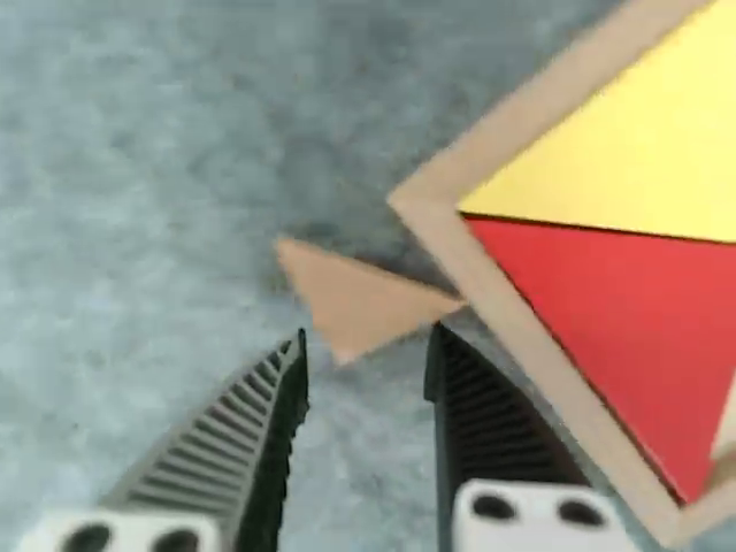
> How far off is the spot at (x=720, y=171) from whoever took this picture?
106 mm
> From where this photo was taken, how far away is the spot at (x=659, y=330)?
116 mm
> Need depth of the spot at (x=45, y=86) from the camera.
110 mm
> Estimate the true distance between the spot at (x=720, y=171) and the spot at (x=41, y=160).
142 mm
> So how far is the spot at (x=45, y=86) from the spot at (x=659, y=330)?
142 mm
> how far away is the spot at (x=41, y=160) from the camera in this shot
114 mm
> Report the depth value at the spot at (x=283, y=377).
105 mm
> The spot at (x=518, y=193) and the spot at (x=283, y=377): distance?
61 mm
